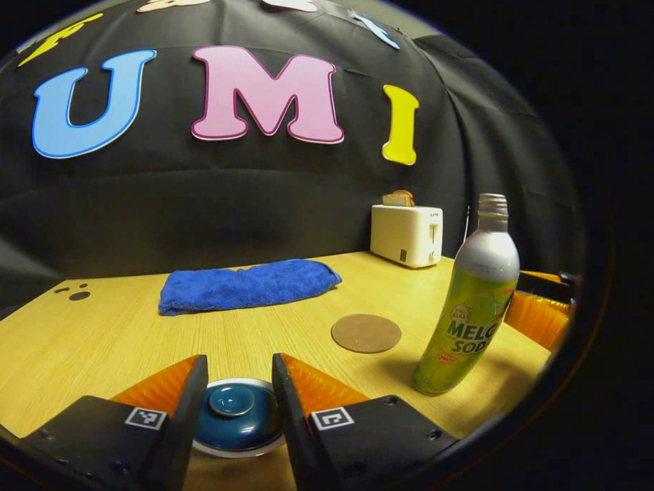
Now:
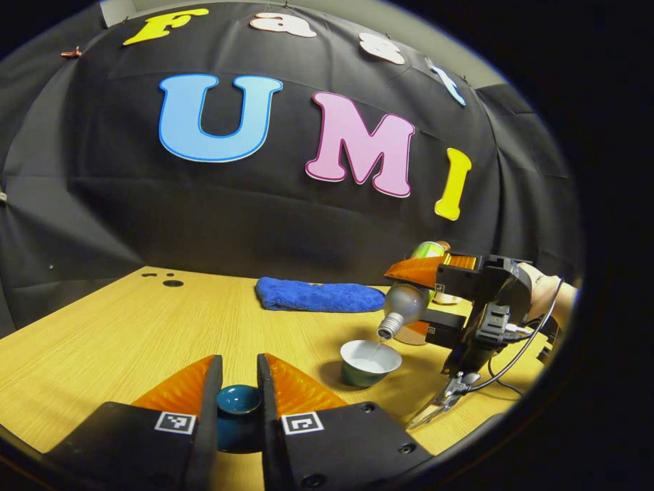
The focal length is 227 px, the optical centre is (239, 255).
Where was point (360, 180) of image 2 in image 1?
[270, 130]
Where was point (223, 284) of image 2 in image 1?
[132, 288]
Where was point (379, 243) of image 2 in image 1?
[317, 204]
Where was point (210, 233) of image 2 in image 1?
[106, 232]
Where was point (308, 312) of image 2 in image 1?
[217, 311]
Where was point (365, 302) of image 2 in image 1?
[301, 286]
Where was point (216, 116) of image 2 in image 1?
[84, 104]
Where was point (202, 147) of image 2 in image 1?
[73, 140]
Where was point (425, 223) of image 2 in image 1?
[375, 172]
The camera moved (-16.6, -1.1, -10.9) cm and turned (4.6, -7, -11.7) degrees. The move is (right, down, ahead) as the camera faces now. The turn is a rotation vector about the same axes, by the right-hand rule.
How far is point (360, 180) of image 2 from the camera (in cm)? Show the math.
In image 1: (270, 130)
Lens distortion: too large to triangulate
Estimated depth ≈ 55.5 cm
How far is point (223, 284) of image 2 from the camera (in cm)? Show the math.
In image 1: (132, 288)
Lens distortion: too large to triangulate
Estimated depth ≈ 61.1 cm
